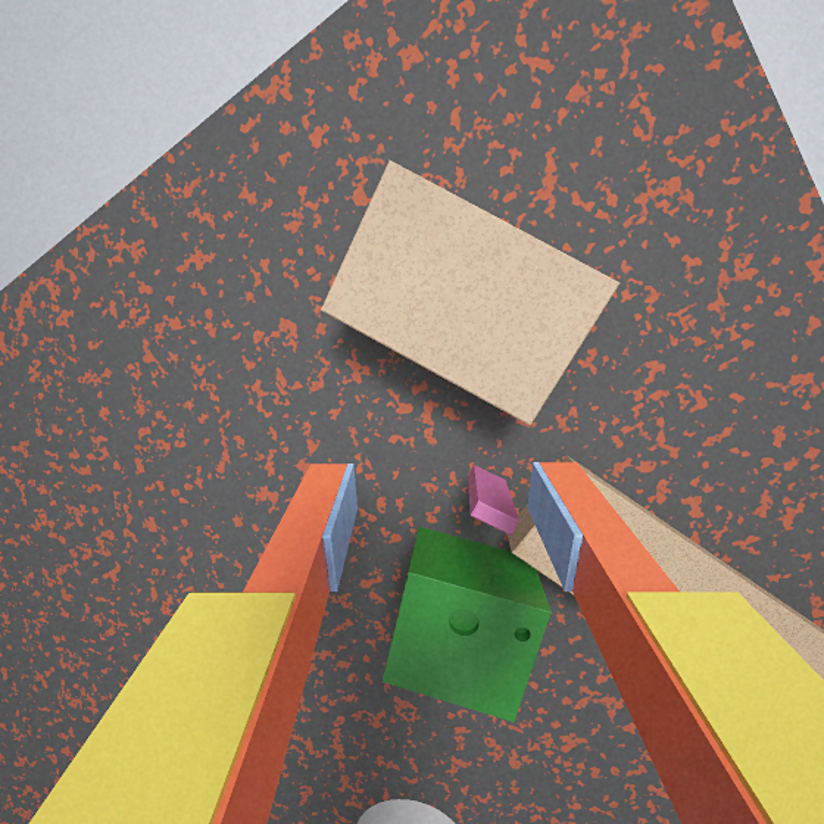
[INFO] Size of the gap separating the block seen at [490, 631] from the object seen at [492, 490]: 3.7 cm
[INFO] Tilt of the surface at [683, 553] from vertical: 90°
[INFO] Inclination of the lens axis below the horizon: 78°
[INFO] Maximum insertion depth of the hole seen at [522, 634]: 0.6 cm
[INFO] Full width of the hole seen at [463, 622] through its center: 1.6 cm
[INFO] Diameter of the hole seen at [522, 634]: 0.8 cm
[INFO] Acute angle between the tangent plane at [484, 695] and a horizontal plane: 0°
